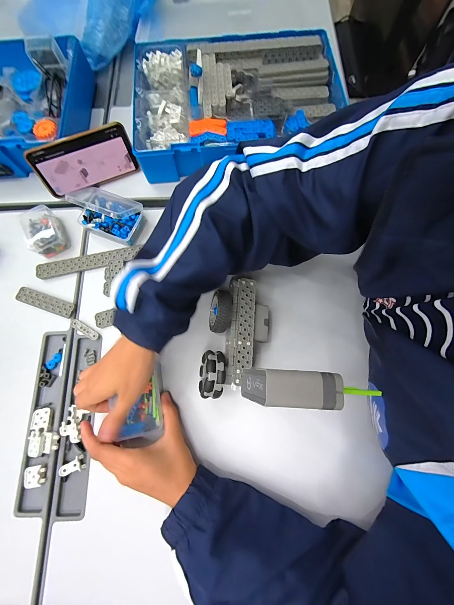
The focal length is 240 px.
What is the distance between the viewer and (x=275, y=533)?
26.4 centimetres

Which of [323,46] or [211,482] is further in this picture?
[323,46]

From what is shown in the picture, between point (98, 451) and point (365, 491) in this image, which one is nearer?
point (98, 451)

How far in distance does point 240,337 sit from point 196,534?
224 millimetres

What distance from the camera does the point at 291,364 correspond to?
1.169 feet

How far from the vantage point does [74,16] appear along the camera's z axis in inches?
20.06

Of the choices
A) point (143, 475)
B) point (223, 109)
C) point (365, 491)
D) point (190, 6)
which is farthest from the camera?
point (190, 6)

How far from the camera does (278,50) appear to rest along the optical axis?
1.452 feet

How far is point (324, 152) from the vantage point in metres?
0.224

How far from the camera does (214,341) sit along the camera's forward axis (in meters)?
0.365

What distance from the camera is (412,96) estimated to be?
0.165 m

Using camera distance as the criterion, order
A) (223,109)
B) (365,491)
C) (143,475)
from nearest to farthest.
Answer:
(143,475)
(365,491)
(223,109)

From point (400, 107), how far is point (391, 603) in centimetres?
39.4

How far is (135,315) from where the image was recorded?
0.866 ft

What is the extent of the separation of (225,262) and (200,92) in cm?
36.0

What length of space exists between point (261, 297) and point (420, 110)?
0.878ft

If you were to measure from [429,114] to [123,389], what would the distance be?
13.99 inches

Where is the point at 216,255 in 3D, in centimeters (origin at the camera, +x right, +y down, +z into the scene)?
(-1.2, -5.3, 27.7)

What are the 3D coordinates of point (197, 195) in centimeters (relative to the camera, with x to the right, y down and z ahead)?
(-3.4, -12.4, 28.3)

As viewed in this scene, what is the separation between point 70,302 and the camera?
0.394m

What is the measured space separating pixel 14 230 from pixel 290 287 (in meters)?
0.497

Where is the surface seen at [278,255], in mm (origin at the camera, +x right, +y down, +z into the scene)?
(70, -62, 323)
